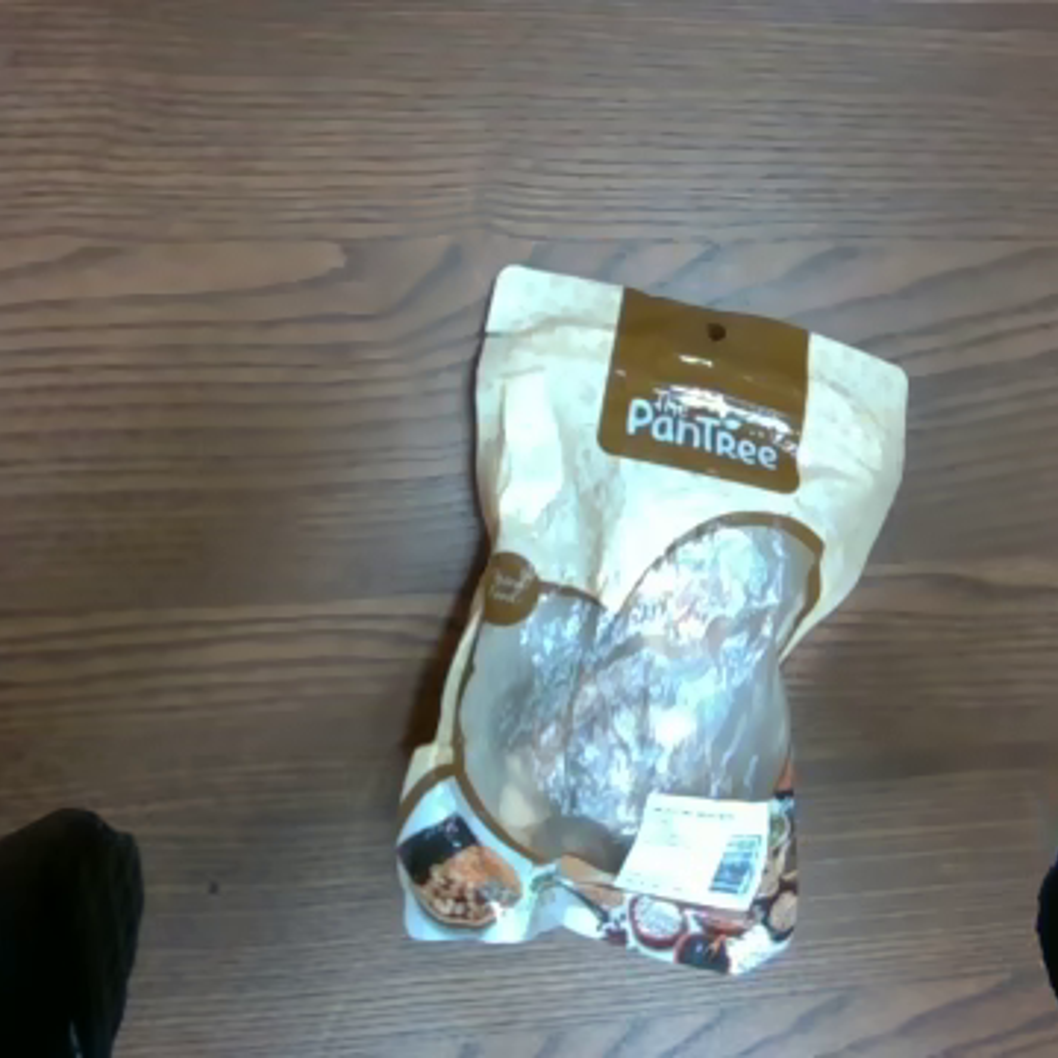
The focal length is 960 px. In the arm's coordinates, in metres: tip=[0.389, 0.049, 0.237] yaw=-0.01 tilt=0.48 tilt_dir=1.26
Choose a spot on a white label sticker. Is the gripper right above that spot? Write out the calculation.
White label sticker: at (692, 865)
Going straight down, the gripper lands at: (477, 633)
Gap right in the image: about 0.070 m
Gap up in the image: about -0.076 m
Image right, in the arm's axes = (cos(yaw), sin(yaw)) = (cos(-0.01), sin(-0.01)) = (1.000, -0.010)
Image up, in the arm's axes = (-sin(yaw), cos(yaw)) = (0.010, 1.000)
Move = gap right * image right + gap up * image up = 0.070 * (1.000, -0.010) + (-0.076) * (0.010, 1.000) = (0.069, -0.077) m
Goal = tip + move = (0.389, 0.049) + (0.069, -0.077) = (0.458, -0.028) m
Length of the move = sqrt(0.069^2 + (-0.077)^2) = 0.103 m
Lined up (within 0.02 m)? 0.103 >= 0.02, so no
